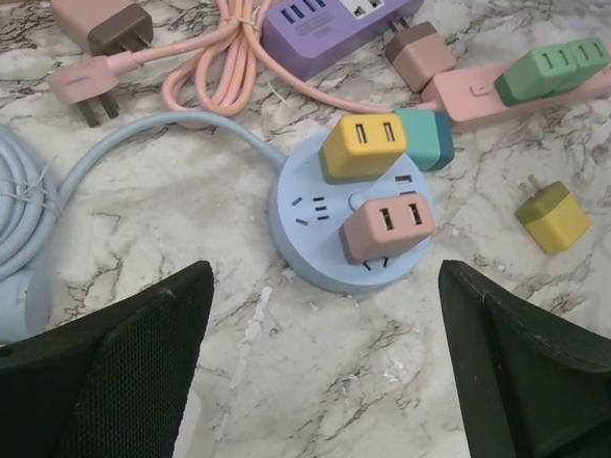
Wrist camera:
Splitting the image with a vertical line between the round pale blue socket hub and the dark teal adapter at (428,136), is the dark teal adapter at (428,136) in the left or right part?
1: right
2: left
1
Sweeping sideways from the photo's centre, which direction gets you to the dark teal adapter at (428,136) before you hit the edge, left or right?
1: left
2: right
2
